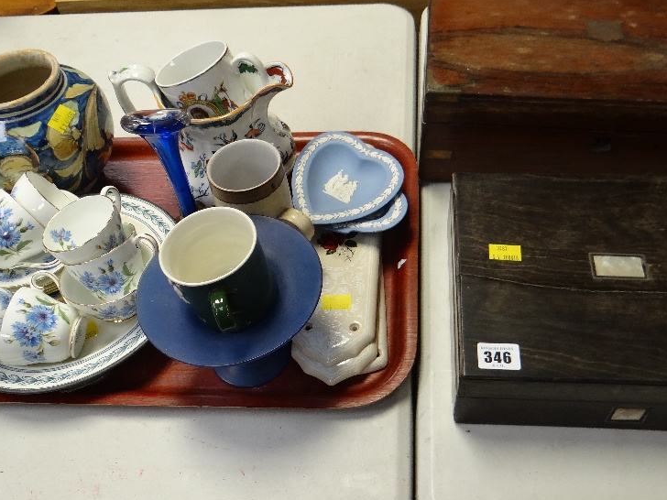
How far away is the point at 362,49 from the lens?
45.6 inches

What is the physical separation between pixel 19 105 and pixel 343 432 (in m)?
0.55

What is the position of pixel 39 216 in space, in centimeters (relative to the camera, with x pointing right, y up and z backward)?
(-35, 4, -79)

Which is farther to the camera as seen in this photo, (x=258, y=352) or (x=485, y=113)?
(x=485, y=113)

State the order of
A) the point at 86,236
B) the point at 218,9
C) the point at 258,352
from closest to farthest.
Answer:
the point at 258,352 → the point at 86,236 → the point at 218,9

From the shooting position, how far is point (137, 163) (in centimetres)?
100

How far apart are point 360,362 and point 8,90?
0.58 metres

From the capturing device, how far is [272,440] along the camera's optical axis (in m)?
0.71

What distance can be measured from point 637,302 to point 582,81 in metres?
0.30

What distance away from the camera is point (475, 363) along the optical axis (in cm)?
64

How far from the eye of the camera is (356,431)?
707 mm

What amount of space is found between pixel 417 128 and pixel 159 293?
1.72 feet

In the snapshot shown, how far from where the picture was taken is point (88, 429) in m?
0.74

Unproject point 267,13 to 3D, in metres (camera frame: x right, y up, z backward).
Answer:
(-0.13, 0.46, -1.27)

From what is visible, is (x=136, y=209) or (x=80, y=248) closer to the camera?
(x=80, y=248)

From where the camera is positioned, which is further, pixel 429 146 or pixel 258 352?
pixel 429 146

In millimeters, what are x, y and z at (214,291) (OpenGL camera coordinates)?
(-112, -40, -619)

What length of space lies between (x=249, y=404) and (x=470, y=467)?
25 centimetres

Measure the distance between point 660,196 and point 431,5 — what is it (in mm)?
420

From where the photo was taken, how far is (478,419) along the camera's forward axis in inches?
27.7

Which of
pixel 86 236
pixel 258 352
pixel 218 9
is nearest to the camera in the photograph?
pixel 258 352

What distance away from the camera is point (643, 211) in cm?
74

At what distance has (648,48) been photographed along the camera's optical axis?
840 millimetres
